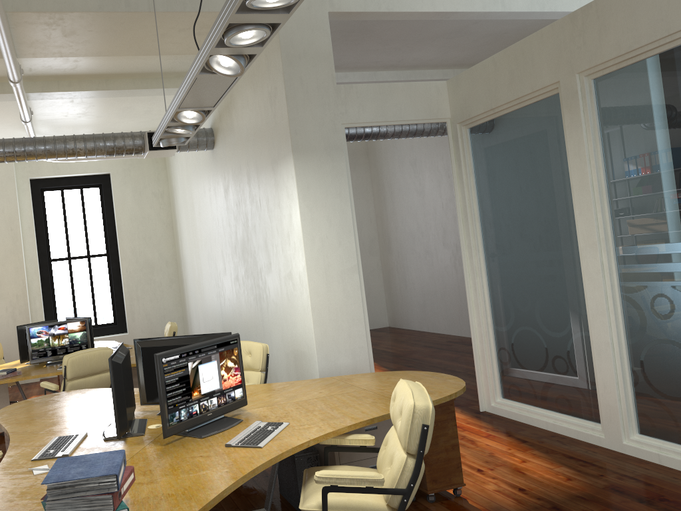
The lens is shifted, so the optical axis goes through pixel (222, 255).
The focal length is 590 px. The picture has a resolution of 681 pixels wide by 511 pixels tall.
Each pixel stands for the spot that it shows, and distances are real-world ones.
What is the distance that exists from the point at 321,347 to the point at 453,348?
16.8 ft

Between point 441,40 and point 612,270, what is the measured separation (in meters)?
4.50

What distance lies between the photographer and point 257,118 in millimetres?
6499

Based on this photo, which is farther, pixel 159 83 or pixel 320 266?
pixel 159 83

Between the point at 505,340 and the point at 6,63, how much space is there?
562 cm

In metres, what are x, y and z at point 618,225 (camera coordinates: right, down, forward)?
(2.98, -0.23, 4.44)

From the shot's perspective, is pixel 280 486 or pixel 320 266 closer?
pixel 280 486

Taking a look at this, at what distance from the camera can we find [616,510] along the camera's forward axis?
3639 millimetres

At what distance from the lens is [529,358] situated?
5.47 meters

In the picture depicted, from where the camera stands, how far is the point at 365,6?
5.89 meters

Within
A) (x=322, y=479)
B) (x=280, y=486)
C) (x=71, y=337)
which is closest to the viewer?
(x=322, y=479)

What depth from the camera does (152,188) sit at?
40.2 feet

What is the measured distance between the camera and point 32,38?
562cm

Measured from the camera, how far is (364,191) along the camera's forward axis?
13.4 m

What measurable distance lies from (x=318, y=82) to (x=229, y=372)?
10.3 ft

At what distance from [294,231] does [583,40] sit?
2789 mm

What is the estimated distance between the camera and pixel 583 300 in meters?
4.82

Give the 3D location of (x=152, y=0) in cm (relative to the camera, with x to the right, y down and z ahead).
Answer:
(-64, -231, 536)

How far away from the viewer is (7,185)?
11.3 m

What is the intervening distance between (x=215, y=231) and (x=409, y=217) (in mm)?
5161

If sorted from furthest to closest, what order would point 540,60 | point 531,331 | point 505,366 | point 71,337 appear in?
point 71,337 > point 505,366 > point 531,331 > point 540,60

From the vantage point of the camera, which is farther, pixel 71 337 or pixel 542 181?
pixel 71 337

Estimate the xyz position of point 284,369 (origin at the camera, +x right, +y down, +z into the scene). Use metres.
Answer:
(0.68, 1.26, 6.50)
